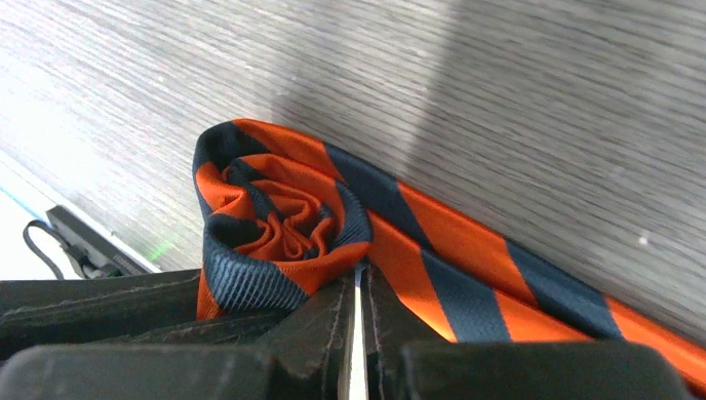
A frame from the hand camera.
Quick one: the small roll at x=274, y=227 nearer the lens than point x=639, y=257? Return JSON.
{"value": false}
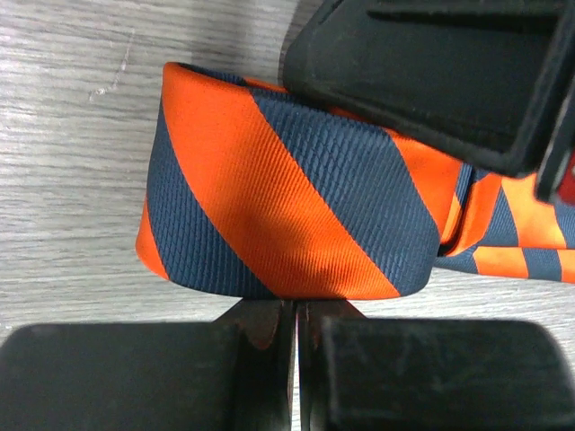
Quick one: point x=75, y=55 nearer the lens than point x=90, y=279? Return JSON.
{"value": true}
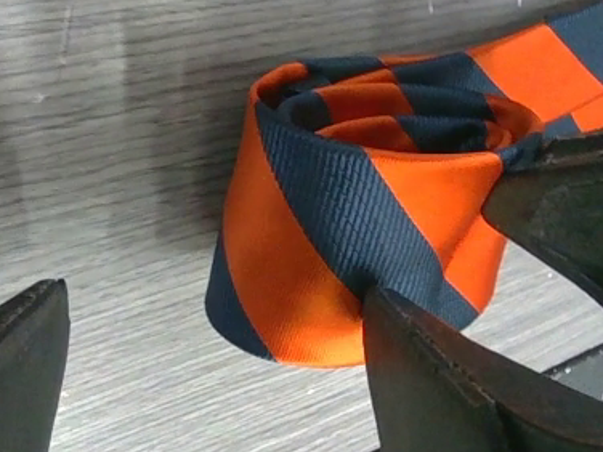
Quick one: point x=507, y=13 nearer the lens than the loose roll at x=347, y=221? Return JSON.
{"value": false}
